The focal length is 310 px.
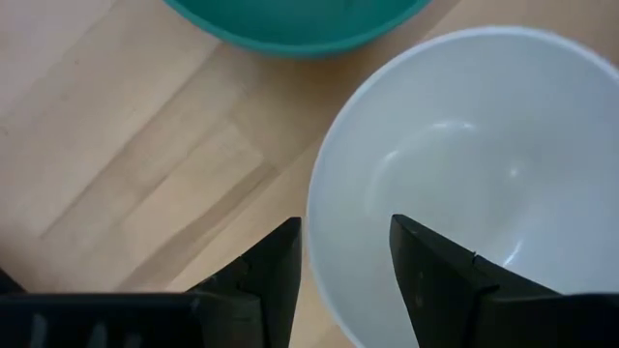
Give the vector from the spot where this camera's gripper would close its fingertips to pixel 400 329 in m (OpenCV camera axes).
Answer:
(0.034, 0.056, 0.044)

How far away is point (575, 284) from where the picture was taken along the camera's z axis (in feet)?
0.529

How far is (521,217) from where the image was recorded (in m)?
0.185

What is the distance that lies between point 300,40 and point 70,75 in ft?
0.469

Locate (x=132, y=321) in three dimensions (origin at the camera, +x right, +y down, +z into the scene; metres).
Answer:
(-0.020, 0.016, 0.035)

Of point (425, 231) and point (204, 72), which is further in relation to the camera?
point (204, 72)

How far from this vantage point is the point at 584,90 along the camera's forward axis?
13.8cm

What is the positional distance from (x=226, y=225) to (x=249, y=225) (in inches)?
0.56

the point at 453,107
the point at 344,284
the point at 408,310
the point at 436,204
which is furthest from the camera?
the point at 436,204

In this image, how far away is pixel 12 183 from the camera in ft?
0.628

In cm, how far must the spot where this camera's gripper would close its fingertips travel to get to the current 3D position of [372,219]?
8.0

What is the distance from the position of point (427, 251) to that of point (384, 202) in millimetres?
113

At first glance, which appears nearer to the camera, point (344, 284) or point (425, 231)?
point (425, 231)

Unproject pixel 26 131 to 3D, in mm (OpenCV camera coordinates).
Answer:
(-176, -28, 190)

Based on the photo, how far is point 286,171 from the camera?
200 millimetres

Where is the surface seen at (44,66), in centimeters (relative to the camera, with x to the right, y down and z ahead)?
(-16.3, -6.8, 18.9)

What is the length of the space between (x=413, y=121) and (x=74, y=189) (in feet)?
0.690

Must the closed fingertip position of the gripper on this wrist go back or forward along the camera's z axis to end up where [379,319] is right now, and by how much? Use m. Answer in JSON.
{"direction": "forward", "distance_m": 0.042}

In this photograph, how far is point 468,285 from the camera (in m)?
0.062

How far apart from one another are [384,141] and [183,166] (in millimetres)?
124

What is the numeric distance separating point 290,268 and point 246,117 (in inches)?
5.19

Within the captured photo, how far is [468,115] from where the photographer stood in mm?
177

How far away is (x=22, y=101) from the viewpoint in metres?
0.189

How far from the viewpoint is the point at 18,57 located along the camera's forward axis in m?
0.188

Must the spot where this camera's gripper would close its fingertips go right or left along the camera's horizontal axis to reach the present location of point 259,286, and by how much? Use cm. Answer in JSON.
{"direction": "left", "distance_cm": 2.1}

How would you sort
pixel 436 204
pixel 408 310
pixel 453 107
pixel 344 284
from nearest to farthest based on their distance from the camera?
pixel 408 310
pixel 344 284
pixel 453 107
pixel 436 204
